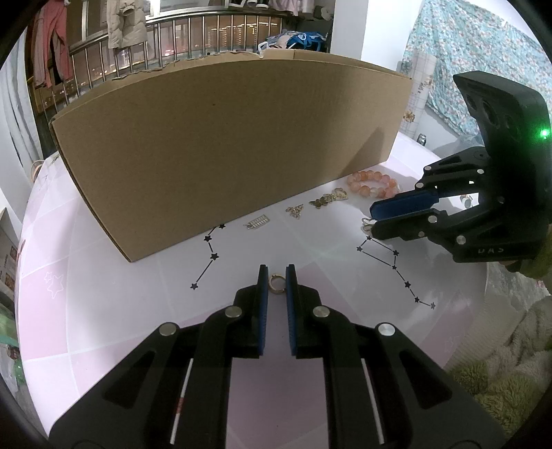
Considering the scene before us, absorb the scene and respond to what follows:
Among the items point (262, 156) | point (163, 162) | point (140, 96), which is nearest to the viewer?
point (140, 96)

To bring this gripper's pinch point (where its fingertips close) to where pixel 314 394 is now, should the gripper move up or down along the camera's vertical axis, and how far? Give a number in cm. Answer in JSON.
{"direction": "down", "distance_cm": 5.8}

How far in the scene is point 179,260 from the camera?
0.135 metres

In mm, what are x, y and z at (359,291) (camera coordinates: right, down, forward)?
(54, 47, 127)

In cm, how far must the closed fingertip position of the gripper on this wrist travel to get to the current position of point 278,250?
2.1

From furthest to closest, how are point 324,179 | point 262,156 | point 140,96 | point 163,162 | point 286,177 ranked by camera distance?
1. point 324,179
2. point 286,177
3. point 262,156
4. point 163,162
5. point 140,96

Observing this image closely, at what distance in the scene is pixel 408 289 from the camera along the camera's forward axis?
0.416ft

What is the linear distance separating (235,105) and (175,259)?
107 millimetres

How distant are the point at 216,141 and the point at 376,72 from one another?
0.438 ft

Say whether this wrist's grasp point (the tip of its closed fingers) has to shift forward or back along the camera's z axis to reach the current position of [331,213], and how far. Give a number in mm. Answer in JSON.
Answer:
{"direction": "forward", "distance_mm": 42}

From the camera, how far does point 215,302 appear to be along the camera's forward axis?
11.8 centimetres

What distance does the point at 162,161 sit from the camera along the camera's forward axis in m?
0.097

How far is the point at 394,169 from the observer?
0.231 meters

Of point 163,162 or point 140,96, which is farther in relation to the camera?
point 163,162

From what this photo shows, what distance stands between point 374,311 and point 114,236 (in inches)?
6.86

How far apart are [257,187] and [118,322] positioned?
0.138m

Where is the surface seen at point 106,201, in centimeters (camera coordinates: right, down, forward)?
(-9.5, -1.1, 8.9)

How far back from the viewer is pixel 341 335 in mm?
64

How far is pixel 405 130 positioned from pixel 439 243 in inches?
60.83

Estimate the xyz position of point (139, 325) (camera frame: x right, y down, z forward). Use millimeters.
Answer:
(-87, 66, 100)

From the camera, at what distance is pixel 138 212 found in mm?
107

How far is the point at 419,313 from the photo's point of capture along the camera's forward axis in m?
0.114

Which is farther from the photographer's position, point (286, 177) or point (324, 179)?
point (324, 179)

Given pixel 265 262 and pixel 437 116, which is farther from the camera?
pixel 437 116

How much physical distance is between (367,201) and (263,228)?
10.2 cm

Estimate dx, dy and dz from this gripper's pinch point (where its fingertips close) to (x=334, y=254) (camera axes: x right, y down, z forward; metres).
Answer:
(0.041, -0.011, 0.015)

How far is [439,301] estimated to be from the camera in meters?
0.118
